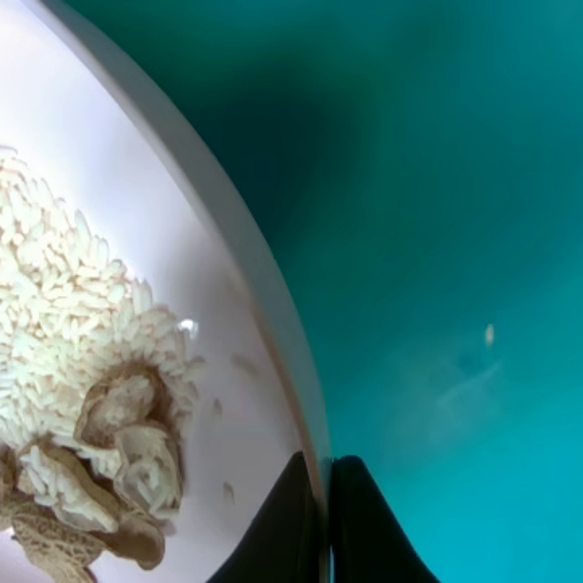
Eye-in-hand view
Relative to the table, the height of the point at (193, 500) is 9.1 cm.
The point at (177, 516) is 9.1 cm above the table.
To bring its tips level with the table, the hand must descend 9.1 cm.
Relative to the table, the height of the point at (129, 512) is 9.3 cm.
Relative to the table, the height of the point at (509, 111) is 0.0 cm.
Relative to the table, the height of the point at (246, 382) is 9.0 cm.
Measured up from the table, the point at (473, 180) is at 0.0 cm.
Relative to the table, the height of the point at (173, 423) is 9.0 cm.
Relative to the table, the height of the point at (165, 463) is 9.2 cm.
